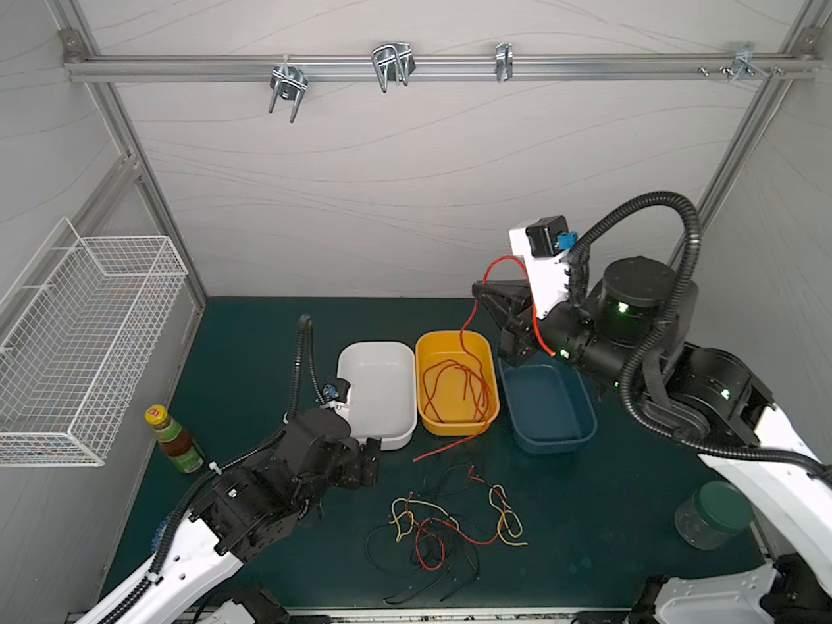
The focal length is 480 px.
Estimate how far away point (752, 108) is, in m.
0.90
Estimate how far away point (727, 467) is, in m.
0.39
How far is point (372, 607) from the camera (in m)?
0.79
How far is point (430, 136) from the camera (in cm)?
92.9
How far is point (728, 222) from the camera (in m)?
1.02
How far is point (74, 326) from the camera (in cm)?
74.8
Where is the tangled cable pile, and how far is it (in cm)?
(434, 532), 85.0 cm
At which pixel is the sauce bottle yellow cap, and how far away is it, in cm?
(176, 445), 85.0 cm
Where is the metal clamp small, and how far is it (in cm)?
(505, 68), 79.5 cm
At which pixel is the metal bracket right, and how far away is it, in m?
(743, 59), 0.783 m
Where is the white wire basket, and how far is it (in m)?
(52, 375), 0.690 m
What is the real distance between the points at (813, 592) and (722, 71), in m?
0.79
